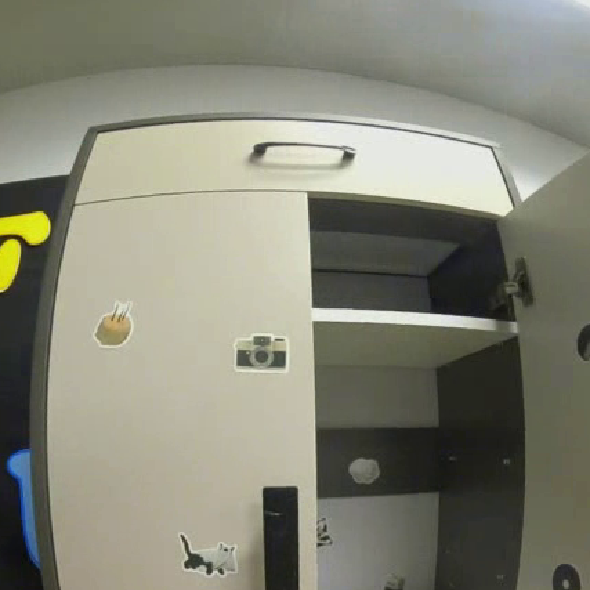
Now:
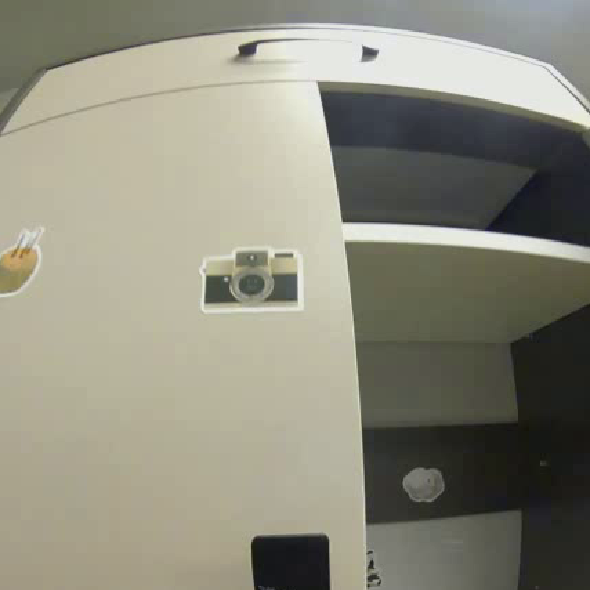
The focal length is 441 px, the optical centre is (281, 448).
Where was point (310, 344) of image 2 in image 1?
[292, 395]
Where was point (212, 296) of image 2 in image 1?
[239, 362]
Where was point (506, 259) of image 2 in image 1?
[420, 329]
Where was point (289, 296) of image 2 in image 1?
[281, 364]
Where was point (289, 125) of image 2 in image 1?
[286, 233]
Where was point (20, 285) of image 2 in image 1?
[120, 341]
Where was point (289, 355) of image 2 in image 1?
[281, 403]
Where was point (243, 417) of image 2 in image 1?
[254, 429]
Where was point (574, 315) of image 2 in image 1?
[476, 354]
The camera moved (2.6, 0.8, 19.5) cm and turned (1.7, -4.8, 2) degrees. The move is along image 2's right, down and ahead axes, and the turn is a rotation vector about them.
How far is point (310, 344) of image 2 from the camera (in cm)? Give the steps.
In image 1: (292, 395)
Lens distortion: too large to triangulate
Estimated depth ~ 20.4 cm
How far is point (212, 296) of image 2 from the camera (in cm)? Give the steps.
In image 1: (239, 362)
Lens distortion: too large to triangulate
Estimated depth ~ 20.6 cm
